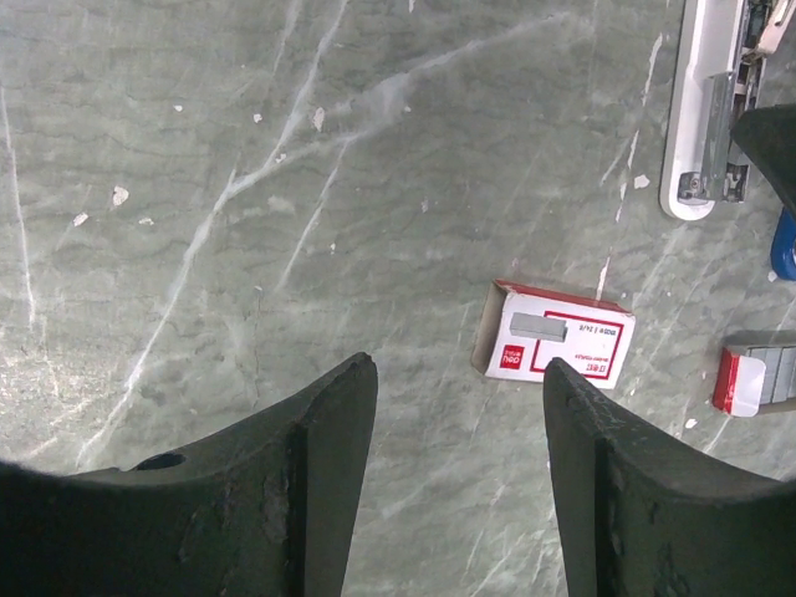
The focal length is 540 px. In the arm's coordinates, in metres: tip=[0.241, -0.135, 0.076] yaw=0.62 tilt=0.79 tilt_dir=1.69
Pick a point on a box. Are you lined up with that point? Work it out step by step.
Box: at (541, 323)
Spot straight below the gripper: (387, 310)
Gap right in the image ≈ 0.062 m
Gap up in the image ≈ -0.008 m
Image right, in the arm's axes = (cos(yaw), sin(yaw)) = (cos(0.62), sin(0.62)) = (0.814, 0.581)
Image up, in the arm's axes = (-sin(yaw), cos(yaw)) = (-0.581, 0.814)
Move = gap right × image right + gap up × image up = 0.062 × (0.814, 0.581) + (-0.008) × (-0.581, 0.814) = (0.055, 0.030) m
Goal = tip + move = (0.241, -0.135) + (0.055, 0.030) = (0.296, -0.105) m
Length of the move = √(0.055² + 0.030²) = 0.063 m
Lined up (within 0.02 m)? 0.063 ≥ 0.02, so no
